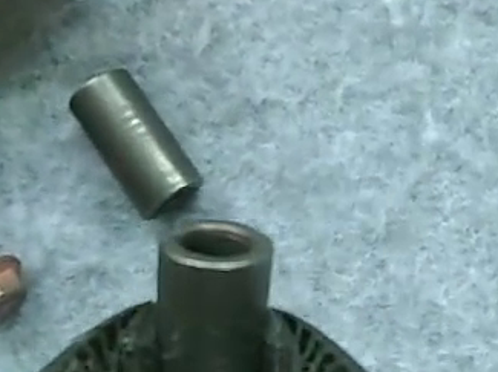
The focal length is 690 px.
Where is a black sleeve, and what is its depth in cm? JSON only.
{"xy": [210, 316], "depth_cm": 10.6}
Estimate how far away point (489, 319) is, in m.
0.165
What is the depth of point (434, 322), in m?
0.166
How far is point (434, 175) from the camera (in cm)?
16.7
